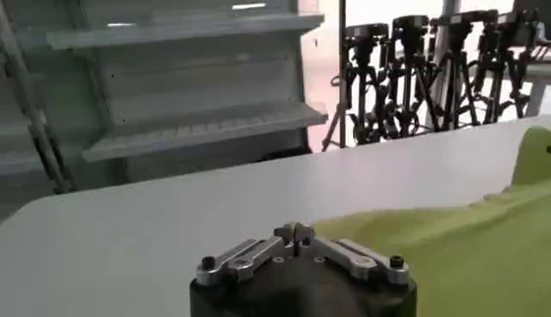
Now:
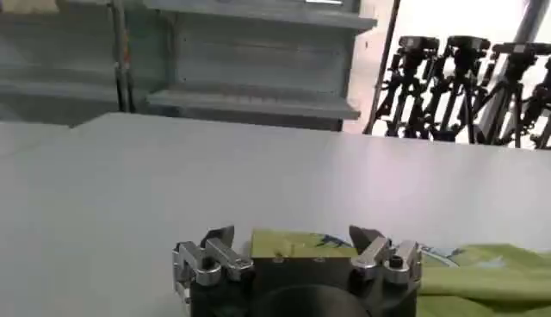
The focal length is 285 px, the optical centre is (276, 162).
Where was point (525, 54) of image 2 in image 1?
[462, 24]
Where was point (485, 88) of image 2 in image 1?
[432, 62]
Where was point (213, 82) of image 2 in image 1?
[157, 116]
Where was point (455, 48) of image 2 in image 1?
[400, 30]
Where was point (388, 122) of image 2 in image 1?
[353, 116]
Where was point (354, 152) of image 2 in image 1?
[361, 176]
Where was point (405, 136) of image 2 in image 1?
[376, 127]
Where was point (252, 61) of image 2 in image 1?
[196, 84]
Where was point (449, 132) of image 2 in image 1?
[411, 112]
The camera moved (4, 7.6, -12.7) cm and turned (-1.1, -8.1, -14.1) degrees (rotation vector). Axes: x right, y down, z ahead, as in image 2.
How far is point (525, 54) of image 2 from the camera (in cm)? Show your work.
In image 1: (462, 24)
Lens distortion: small
Corrected for the turn = (462, 24) rotated by (1.1, 8.1, 14.1) degrees = (562, 61)
Shift in x = 562 - 525 = 37 px
Pixels from centre = 562 - 276 = 286 px
Depth = (focal length * move right - pixels from centre * move ahead) / shift = (285 * 4 - 286 * (-12.7)) / 37 = (1140 - (-3632.2)) / 37 = 4772.2 / 37 = 129.0 cm
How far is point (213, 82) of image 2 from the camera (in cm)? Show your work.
In image 1: (157, 116)
Lens distortion: small
Corrected for the turn = (157, 116) rotated by (1.1, 8.1, 14.1) degrees = (216, 91)
Shift in y = 91 - 82 = 9 px, too small to triangulate
Estimated depth ≈ 148.8 cm
